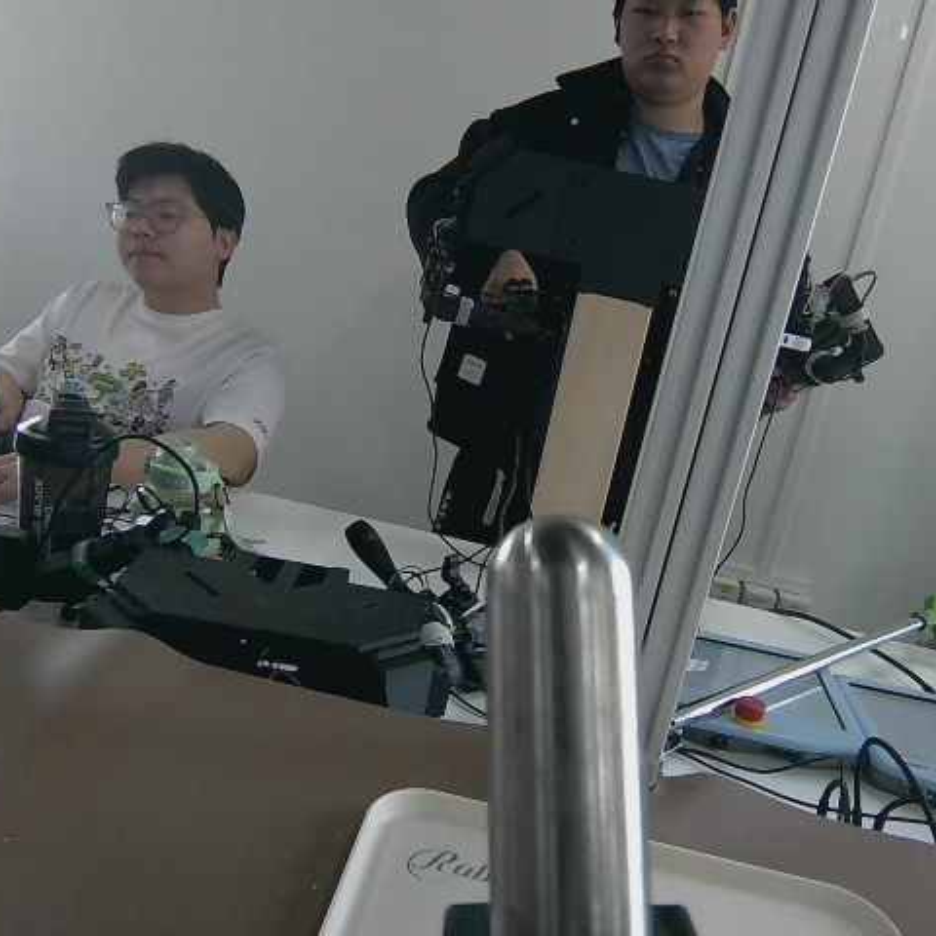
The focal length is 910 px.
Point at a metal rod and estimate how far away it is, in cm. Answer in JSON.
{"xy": [570, 872], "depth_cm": 10.3}
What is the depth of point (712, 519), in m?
0.56
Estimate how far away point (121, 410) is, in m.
1.53
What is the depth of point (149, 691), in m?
0.60
